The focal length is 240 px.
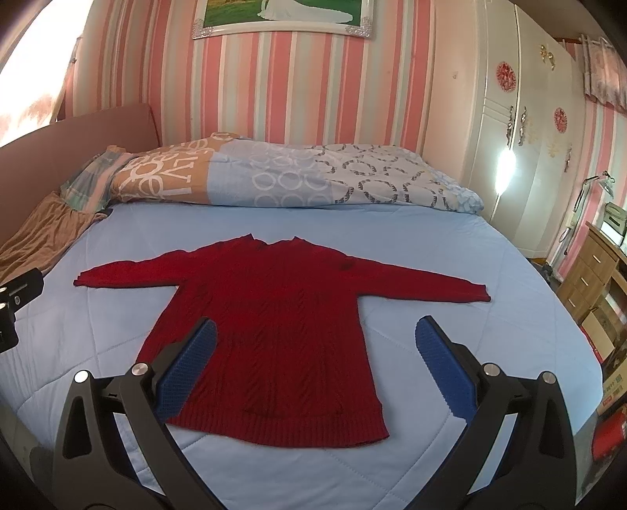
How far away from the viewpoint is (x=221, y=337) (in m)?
0.392

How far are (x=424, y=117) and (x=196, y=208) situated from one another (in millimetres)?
1739

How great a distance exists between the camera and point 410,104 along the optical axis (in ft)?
4.957

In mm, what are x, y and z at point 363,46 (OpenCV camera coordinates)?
(355, -1478, 1261)

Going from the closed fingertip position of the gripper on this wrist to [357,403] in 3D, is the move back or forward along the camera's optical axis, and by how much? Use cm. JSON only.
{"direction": "forward", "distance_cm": 17.6}

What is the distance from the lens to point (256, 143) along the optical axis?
3.941 ft

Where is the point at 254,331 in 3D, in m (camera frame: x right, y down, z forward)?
(-0.108, 0.148, 0.415)

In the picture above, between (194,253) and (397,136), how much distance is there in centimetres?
169.3

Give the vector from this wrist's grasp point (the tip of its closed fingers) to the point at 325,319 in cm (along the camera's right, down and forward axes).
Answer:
(2.0, 9.8, 32.8)

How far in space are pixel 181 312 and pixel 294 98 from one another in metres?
1.624

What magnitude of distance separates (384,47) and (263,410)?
206.3 cm

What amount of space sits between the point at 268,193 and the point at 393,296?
587mm

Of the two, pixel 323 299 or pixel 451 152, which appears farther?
pixel 451 152

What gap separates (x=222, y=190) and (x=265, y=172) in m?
0.178

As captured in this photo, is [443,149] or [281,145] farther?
[443,149]

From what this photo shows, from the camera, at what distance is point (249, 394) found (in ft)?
1.008

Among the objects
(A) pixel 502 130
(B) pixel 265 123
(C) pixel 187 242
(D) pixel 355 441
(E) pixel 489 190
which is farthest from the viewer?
(B) pixel 265 123

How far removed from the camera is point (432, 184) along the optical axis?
1022 mm

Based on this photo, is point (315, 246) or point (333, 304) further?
point (315, 246)

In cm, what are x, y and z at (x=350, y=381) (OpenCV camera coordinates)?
(5.8, 20.7, 34.0)

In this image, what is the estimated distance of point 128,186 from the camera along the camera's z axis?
83.8 cm

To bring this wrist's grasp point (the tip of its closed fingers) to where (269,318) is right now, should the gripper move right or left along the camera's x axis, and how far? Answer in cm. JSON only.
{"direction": "left", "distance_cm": 8.6}

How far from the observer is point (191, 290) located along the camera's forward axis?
1.600ft

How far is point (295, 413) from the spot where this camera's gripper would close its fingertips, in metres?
0.254

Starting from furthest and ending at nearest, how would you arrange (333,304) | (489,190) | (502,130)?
(489,190)
(502,130)
(333,304)

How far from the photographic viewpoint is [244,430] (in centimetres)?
25.6

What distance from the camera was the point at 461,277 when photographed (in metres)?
0.607
